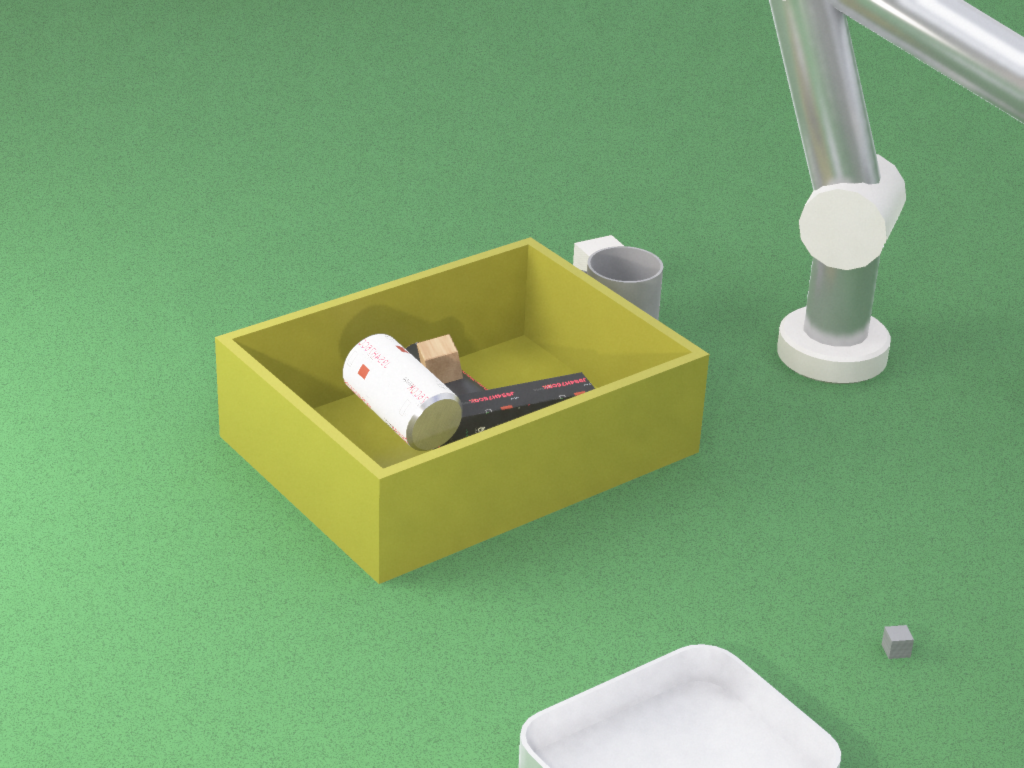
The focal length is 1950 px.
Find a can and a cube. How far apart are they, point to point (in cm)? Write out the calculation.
Can: at (402, 392), depth ≈ 187.6 cm
Cube: at (441, 358), depth ≈ 201.8 cm
Offset in the image plane ≈ 4.7 cm
Depth offset = 201.8 - 187.6 = 14.2 cm
Distance = sqrt(offset in the image plane^2 + depth offset^2) = sqrt(4.7^2 + 14.2^2) = 15.0 cm
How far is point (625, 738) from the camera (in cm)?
166.0
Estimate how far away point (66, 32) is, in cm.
293.6
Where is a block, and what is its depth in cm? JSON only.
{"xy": [897, 642], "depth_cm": 175.9}
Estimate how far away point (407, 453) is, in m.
2.013
